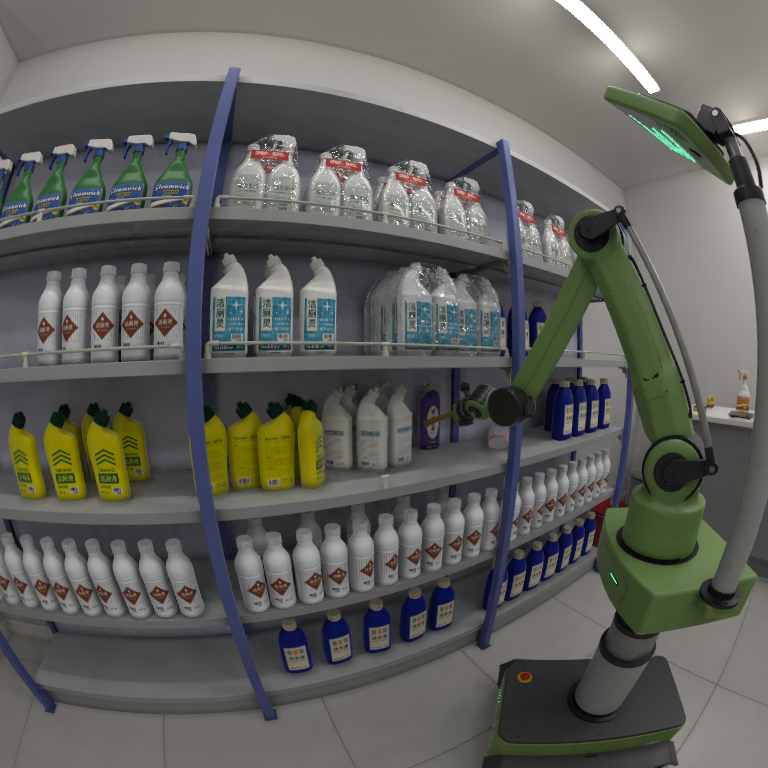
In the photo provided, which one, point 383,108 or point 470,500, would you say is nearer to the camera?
point 383,108

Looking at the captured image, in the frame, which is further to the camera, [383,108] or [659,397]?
[383,108]

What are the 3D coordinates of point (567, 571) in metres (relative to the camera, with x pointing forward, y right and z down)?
(1.364, 0.930, 0.950)

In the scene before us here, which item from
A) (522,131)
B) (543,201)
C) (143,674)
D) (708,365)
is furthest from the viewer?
(708,365)

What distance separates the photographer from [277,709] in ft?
2.484

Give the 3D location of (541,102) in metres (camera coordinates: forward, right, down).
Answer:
(1.324, 0.904, -1.615)

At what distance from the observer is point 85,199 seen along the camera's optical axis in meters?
0.516

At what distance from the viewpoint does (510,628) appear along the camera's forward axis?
118.4 cm

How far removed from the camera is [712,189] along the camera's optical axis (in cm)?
134.8

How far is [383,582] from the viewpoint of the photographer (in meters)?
0.893

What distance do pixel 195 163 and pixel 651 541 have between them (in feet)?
5.195

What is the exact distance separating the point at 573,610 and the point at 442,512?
0.981 m

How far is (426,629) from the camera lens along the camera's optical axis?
109.5 cm

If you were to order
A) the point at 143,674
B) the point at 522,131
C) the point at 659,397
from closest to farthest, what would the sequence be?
the point at 659,397, the point at 143,674, the point at 522,131

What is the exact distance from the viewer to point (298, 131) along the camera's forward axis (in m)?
0.871

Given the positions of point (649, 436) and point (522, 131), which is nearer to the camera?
point (649, 436)

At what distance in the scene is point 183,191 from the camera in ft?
2.084

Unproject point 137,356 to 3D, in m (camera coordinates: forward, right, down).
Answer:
(0.619, -0.551, -0.062)

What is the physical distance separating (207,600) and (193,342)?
0.725 m

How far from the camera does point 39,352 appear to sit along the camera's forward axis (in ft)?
1.563

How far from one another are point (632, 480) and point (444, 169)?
94.40 inches

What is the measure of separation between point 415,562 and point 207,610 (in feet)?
2.061

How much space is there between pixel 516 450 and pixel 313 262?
81.6 centimetres
